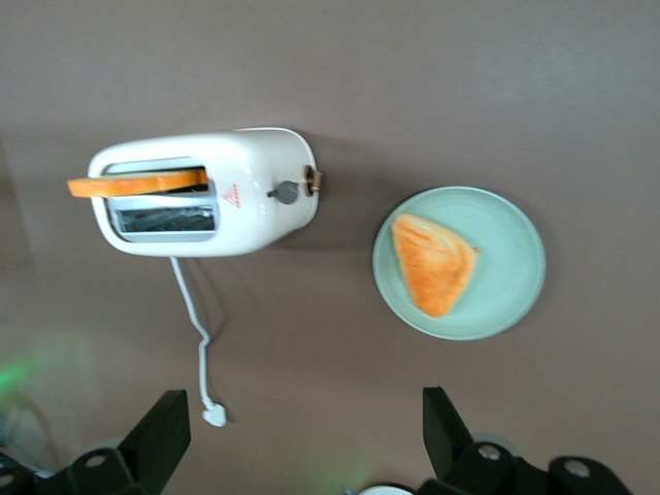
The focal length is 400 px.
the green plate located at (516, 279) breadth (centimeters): 20.6
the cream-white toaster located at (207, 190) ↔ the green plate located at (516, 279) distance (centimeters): 37.2
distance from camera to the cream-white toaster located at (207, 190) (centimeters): 41.8
